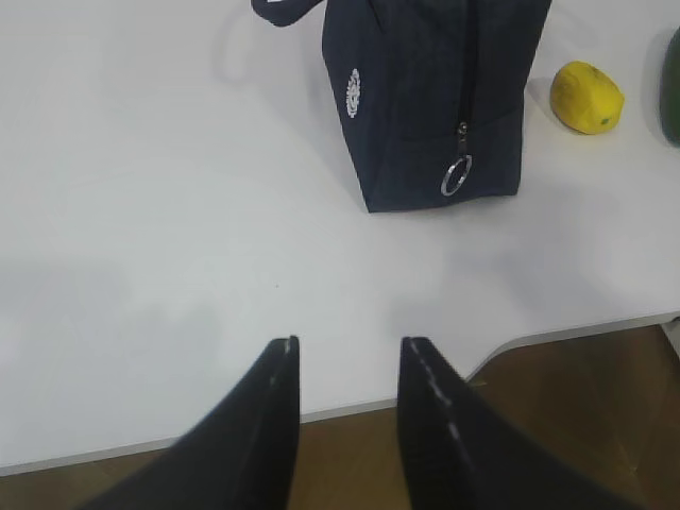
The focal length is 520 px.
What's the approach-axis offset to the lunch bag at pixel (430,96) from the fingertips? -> 0.220 metres
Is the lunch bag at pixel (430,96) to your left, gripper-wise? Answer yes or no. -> no
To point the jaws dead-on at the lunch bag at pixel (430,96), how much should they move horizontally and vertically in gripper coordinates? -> 0.049 metres right and 0.043 metres up
